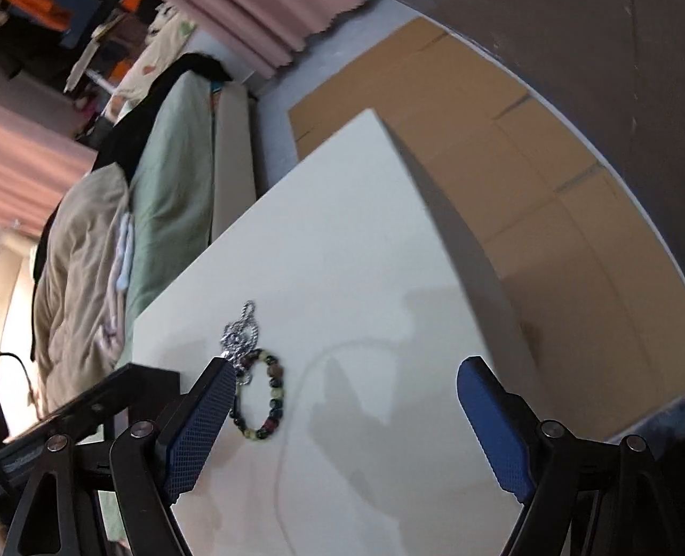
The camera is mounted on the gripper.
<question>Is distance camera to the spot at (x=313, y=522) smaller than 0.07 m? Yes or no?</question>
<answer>No</answer>
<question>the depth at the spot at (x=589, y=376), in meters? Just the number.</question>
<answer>0.412</answer>
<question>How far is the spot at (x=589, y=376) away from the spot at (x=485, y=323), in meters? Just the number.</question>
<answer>0.447</answer>
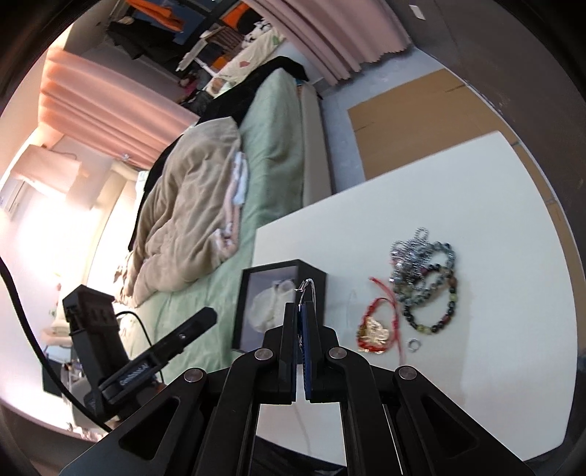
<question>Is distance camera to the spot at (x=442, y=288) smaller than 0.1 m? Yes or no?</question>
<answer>No</answer>
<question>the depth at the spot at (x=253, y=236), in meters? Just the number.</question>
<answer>0.460</answer>
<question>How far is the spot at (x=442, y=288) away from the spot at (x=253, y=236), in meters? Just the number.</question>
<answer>0.365</answer>
